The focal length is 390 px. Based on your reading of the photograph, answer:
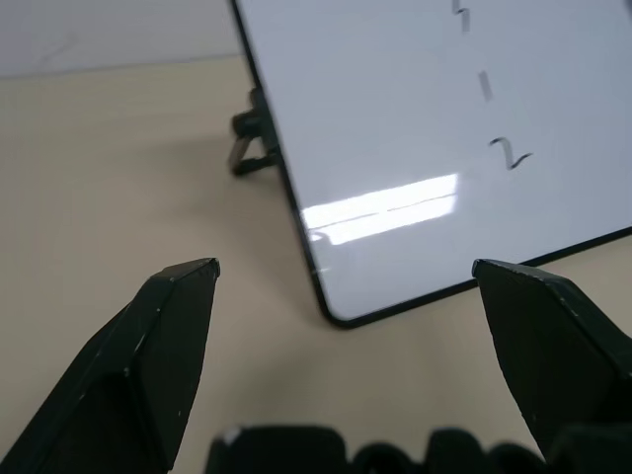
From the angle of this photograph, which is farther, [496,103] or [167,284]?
[496,103]

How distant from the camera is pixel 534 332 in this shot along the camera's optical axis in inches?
3.02

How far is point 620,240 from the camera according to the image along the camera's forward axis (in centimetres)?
24.6

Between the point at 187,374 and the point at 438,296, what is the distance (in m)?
0.150

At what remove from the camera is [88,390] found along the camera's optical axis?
0.185 ft

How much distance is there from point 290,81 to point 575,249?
18.8 cm

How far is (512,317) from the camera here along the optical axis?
0.282 ft

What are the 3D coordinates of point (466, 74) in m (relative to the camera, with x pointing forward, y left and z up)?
(0.223, -0.087, 0.095)

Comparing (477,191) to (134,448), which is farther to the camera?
(477,191)

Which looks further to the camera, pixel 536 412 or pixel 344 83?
pixel 344 83

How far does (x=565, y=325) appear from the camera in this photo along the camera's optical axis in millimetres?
69

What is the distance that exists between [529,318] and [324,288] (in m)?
0.117

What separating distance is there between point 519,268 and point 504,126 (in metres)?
0.163

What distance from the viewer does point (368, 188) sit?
0.659 ft

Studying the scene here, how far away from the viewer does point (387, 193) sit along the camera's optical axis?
203 millimetres

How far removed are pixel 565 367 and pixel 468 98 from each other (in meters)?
0.189

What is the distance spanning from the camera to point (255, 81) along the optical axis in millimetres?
193

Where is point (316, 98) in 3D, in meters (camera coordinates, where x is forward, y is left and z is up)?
(0.200, 0.000, 0.072)

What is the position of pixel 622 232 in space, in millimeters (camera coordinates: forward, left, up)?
(239, -190, 4)

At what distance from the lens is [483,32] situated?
0.229 m

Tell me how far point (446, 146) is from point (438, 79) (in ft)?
0.130
